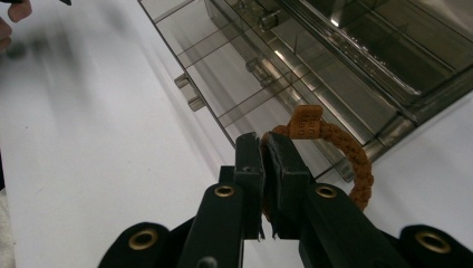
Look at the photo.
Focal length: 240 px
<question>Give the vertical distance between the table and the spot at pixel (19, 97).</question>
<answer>Its height is 0.0 inches.</answer>
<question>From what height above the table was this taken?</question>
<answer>It's 8.0 inches up.</answer>
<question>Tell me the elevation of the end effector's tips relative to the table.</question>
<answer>The drop is 3.8 inches.</answer>
